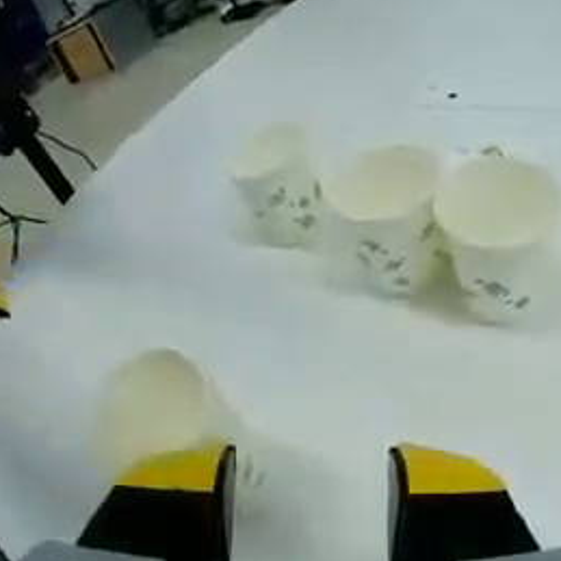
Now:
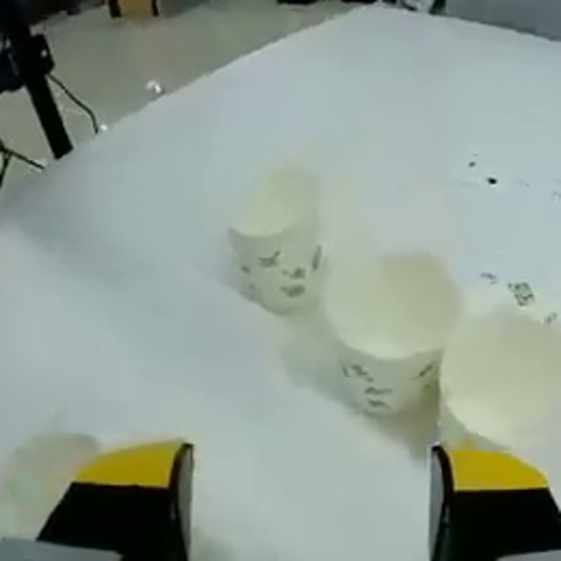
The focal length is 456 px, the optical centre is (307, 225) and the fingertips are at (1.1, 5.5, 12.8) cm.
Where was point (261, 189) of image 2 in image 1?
[253, 146]
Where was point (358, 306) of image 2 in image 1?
[358, 196]
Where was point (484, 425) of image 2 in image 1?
[484, 238]
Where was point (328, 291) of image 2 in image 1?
[330, 196]
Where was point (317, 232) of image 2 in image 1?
[310, 165]
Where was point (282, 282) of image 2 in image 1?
[293, 214]
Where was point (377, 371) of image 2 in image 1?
[387, 238]
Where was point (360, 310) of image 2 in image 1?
[361, 198]
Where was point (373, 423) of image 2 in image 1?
[402, 303]
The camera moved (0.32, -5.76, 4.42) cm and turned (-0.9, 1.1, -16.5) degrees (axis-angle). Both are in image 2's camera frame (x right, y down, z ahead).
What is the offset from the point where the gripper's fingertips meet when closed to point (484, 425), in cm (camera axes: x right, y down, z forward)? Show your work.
Match in image 1: (484, 238)
Lens distortion: too large to triangulate
Estimated depth ≈ 17.2 cm
Right of the camera ≈ 7.6 cm
Down from the camera ≈ 8.6 cm
From the fingertips = (right, down, depth) - fingertips = (7.6, 8.6, 17.2) - (1.1, 5.5, 12.8) = (6.5, 3.1, 4.4) cm
Between the fingers? no
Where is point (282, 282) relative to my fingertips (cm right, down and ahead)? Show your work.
Match in image 1: (293, 214)
Lens distortion: small
With the camera's turn undone = (293, 214) rotated by (0.9, -1.1, 16.5) degrees = (289, 202)
Parallax in y = 202 - 282 = -80 px
Pixels from centre = 202 - 225 = -23 px
Depth = (focal length × move down - pixels from centre × move ahead) / parallax = (456 × (-5.76) - (-23) × 4.42) / (-80) = (-2626.56 - (-101.66)) / (-80) = -2524.9 / (-80) = 31.6 cm
Right of the camera = (x - centre x) × depth / focal length = (282 - 307) × 31.6 / 456 = -1.7 cm
Down from the camera = (y - centre y) × depth / focal length = (282 - 225) × 31.6 / 456 = 4.0 cm
From the fingertips = (right, down, depth) - fingertips = (-1.7, 4.0, 31.6) - (1.1, 5.5, 12.8) = (-2.8, -1.5, 18.8) cm
Between the fingers? no
